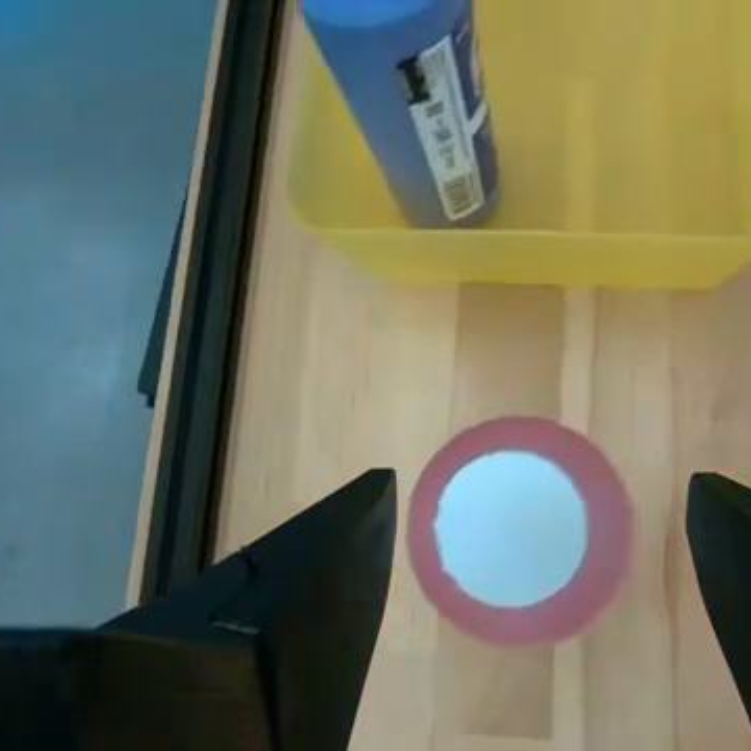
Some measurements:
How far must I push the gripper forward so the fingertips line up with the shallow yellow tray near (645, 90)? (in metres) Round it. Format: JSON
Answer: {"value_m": 0.24}
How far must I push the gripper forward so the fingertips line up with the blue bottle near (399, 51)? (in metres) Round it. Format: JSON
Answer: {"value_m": 0.11}
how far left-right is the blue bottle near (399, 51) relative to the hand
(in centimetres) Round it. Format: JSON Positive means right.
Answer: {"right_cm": -3}
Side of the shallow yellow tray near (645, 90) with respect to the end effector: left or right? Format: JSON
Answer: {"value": "right"}
